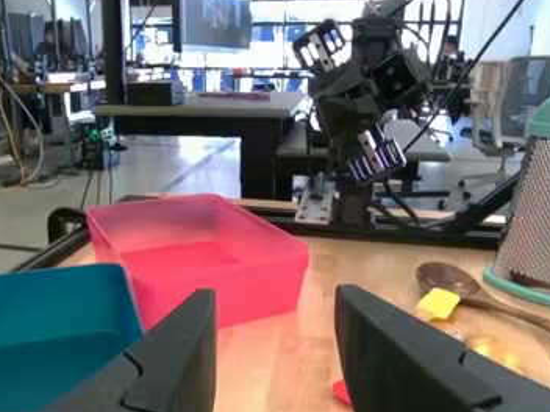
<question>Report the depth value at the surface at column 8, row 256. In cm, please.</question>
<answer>273</answer>
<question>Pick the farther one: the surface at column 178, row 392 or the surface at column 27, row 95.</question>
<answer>surface at column 27, row 95</answer>
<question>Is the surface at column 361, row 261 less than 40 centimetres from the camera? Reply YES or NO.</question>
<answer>NO</answer>
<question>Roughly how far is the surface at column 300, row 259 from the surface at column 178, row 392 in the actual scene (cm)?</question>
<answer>46</answer>
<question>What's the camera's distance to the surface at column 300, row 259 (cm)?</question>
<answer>52</answer>
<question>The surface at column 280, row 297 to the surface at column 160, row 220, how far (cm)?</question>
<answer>24</answer>
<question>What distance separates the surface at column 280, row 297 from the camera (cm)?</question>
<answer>52</answer>
